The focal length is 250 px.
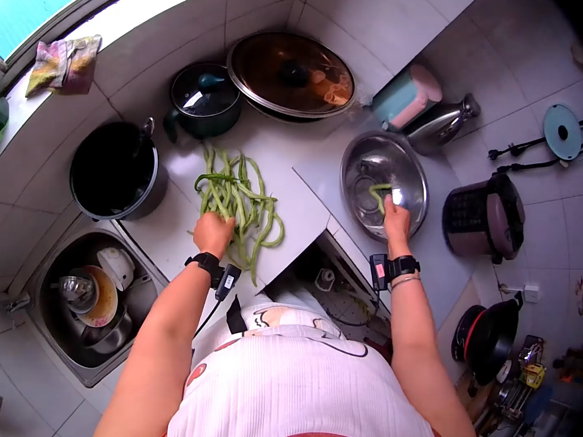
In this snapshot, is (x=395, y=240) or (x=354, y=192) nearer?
(x=395, y=240)

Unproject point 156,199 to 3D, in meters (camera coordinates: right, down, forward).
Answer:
(-0.336, -0.052, 0.569)

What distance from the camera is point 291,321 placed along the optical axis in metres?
0.426

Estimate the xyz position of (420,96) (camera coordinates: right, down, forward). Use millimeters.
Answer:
(353, -315, 545)

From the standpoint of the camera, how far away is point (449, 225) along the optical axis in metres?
0.732

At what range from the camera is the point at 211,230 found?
0.488 m

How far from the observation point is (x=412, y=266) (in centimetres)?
43.3

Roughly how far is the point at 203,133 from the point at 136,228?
1.005 feet

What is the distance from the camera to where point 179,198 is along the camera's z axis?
59.4 centimetres

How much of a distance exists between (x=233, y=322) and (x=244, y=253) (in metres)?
0.192

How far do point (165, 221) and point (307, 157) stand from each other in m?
0.433

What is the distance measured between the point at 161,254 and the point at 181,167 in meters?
0.966

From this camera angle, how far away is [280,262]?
654 mm

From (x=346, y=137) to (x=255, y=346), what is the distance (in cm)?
71.7

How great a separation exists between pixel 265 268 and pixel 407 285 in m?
0.359

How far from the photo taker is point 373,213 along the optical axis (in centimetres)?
70.7

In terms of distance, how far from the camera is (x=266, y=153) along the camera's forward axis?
65.0 centimetres

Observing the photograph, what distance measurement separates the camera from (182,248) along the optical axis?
1.924ft

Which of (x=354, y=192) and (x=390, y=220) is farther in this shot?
(x=354, y=192)

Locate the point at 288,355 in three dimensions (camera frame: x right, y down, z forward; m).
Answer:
(0.002, 0.149, 0.247)
